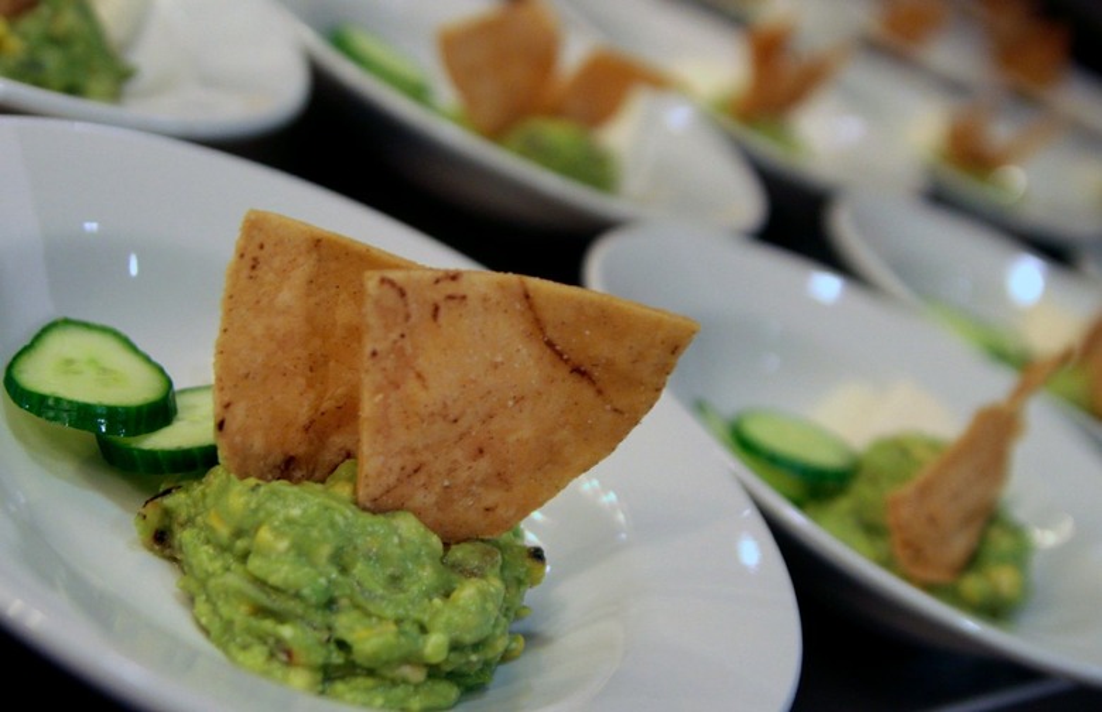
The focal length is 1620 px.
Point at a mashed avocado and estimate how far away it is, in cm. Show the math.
Position in the image: (872, 533)
Endpoints: (852, 482), (1027, 592)
Size in pixels = √((1027 - 852)² + (592 - 482)²) = 207 px
True size ≈ 5.7 cm
Distance = focal length · true size / size in pixels = 1620 · 5.7 / 207 = 44.6 cm
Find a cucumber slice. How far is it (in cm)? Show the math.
Position in the image: (793, 452)
Endpoints: (731, 423), (851, 479)
Size in pixels = √((851 - 731)² + (479 - 423)²) = 132 px
True size ≈ 3.8 cm
Distance = focal length · true size / size in pixels = 1620 · 3.8 / 132 = 46.6 cm
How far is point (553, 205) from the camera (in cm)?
48.4
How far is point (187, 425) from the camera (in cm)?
33.2
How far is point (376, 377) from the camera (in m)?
0.305
